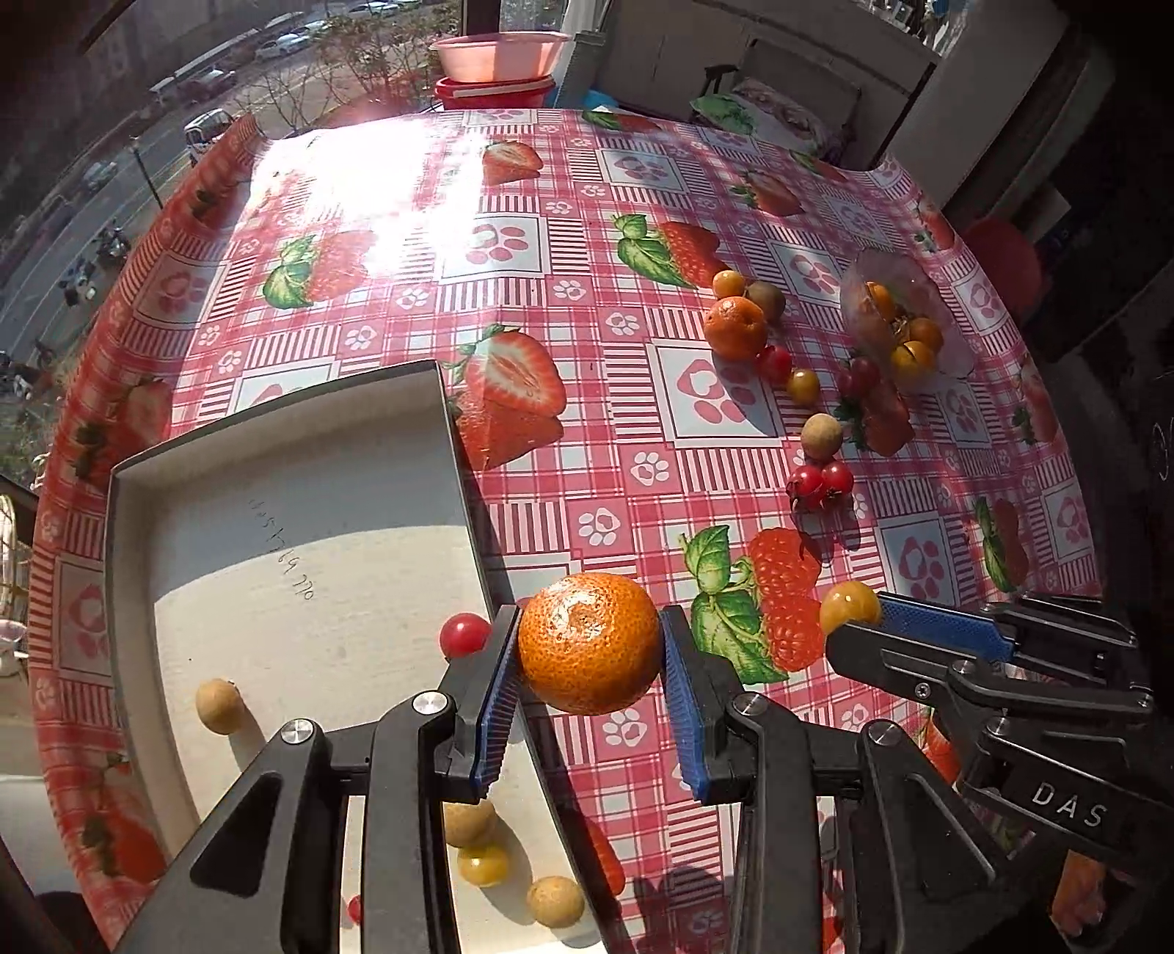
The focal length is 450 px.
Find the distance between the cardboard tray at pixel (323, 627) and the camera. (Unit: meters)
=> 0.172 m or so.
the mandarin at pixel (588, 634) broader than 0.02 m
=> yes
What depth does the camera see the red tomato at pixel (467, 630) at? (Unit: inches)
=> The red tomato at pixel (467, 630) sits about 6.6 in away.
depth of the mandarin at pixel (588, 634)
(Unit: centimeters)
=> I'd say 10.5 cm.
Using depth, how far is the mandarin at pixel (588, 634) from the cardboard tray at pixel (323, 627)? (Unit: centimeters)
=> It's about 13.9 cm.
